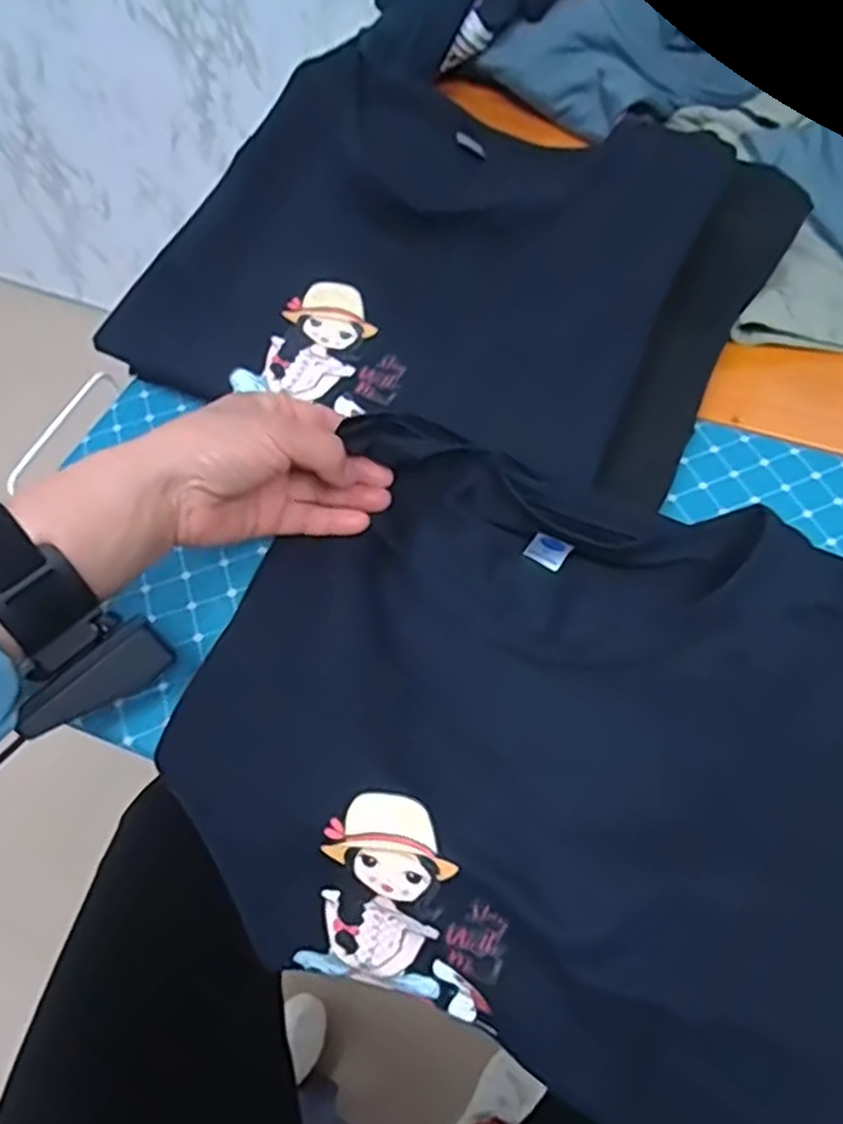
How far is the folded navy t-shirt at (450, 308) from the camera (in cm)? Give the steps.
Edges: (95, 339), (805, 201)
True size ≈ 44.5 cm
Apparent size = √((805 - 95)² + (339 - 201)²) = 723 px
Focal length ≈ 760 px
Depth = focal length · true size / apparent size = 760 · 44.5 / 723 = 46.8 cm
